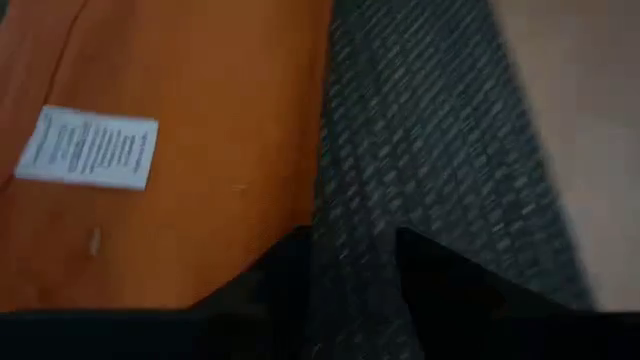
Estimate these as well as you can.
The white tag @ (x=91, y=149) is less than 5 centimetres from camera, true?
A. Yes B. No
B
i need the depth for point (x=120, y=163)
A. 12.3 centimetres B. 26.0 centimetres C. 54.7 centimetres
A
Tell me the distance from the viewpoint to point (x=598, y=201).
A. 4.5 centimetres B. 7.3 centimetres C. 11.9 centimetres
C
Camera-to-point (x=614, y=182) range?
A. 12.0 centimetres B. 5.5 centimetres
A
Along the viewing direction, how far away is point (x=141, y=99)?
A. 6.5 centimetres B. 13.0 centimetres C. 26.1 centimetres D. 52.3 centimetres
B
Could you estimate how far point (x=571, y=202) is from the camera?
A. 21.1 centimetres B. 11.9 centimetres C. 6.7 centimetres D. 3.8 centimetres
B
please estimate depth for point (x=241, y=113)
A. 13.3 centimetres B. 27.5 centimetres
A
